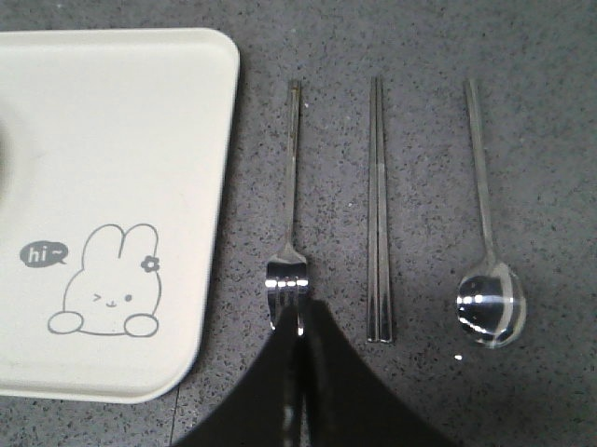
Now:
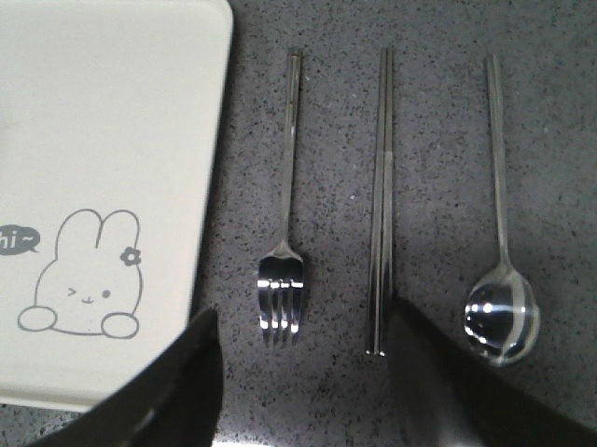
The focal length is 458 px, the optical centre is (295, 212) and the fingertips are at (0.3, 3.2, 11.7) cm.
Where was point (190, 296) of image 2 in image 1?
[205, 297]
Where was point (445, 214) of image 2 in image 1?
[434, 216]
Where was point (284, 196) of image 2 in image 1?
[288, 206]
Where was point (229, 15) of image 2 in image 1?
[235, 55]
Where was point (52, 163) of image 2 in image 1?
[79, 186]
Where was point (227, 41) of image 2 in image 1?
[234, 78]
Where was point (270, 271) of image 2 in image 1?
[277, 272]
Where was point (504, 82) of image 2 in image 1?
[482, 101]
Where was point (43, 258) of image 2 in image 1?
[71, 268]
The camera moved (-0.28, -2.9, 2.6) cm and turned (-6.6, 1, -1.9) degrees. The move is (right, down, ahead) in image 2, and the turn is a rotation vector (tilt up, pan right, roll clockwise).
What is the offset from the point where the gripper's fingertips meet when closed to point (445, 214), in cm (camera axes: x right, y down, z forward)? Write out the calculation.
Match in image 1: (434, 216)
Lens distortion: small
Without the rotation = (434, 216) rotated by (6.6, -1, 1.9) degrees = (427, 168)
Parallax in y = 168 - 214 = -46 px
Pixels from centre = 168 - 212 = -44 px
Depth = (focal length · move down - pixels from centre · move ahead) / parallax = (458 · (-2.9) - (-44) · 2.6) / (-46) = (-1328.2 - (-114.4)) / (-46) = -1213.8 / (-46) = 26.4 cm
Right of the camera = (x - centre x) · depth / focal length = (445 - 295) · 26.4 / 458 = 8.6 cm
Down from the camera = (y - centre y) · depth / focal length = (214 - 212) · 26.4 / 458 = 0.1 cm
Offset = (right, down, depth) - fingertips = (8.6, 0.1, 26.4) - (0.3, 3.2, 11.7) = (8.3, -3.1, 14.7) cm
Between the fingers? no
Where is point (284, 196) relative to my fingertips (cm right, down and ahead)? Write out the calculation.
Match in image 1: (288, 206)
Lens distortion: small
Without the rotation = (288, 206) rotated by (6.6, -1, 1.9) degrees = (281, 153)
Parallax in y = 153 - 196 = -43 px
Pixels from centre = 153 - 212 = -59 px
Depth = (focal length · move down - pixels from centre · move ahead) / parallax = (458 · (-2.9) - (-59) · 2.6) / (-43) = (-1328.2 - (-153.4)) / (-43) = -1174.8 / (-43) = 27.3 cm
Right of the camera = (x - centre x) · depth / focal length = (284 - 295) · 27.3 / 458 = -0.7 cm
Down from the camera = (y - centre y) · depth / focal length = (196 - 212) · 27.3 / 458 = -1.0 cm
Offset = (right, down, depth) - fingertips = (-0.7, -1.0, 27.3) - (0.3, 3.2, 11.7) = (-1.0, -4.2, 15.6) cm
Between the fingers? no
